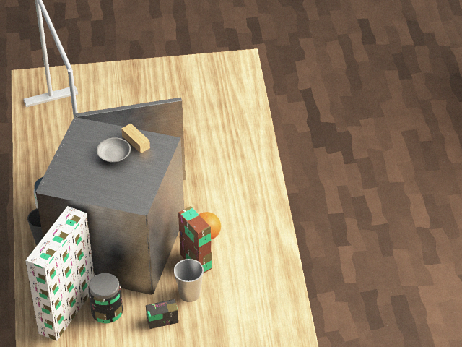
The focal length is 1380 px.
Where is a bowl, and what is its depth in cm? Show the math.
Location: (113, 150)
Edges: (97, 149), (130, 149)
Span in pixels = 130 - 97 = 33 px
Actual span ≈ 8.4 cm
Depth = focal length · actual span / span in pixels = 1380 · 8.4 / 33 = 351.3 cm
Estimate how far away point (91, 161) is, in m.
3.494
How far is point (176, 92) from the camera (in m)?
4.120
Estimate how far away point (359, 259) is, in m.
4.740
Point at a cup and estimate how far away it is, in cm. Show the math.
Location: (188, 279)
Edges: (188, 259), (188, 301)
Span in pixels = 301 - 259 = 42 px
Actual span ≈ 11.1 cm
Depth = focal length · actual span / span in pixels = 1380 · 11.1 / 42 = 364.7 cm
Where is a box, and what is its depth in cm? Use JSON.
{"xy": [60, 272], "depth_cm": 337.4}
